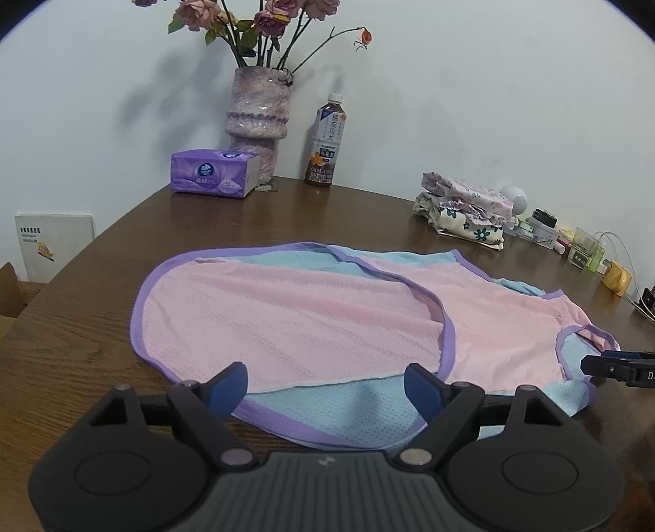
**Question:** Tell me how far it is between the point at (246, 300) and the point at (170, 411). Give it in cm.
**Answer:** 17 cm

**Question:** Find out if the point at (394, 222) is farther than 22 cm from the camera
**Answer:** yes

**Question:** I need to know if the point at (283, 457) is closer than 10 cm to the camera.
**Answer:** yes

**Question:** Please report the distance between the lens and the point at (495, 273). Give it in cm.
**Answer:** 44 cm

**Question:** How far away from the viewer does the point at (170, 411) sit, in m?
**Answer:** 0.08 m

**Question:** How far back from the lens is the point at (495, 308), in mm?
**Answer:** 324 mm

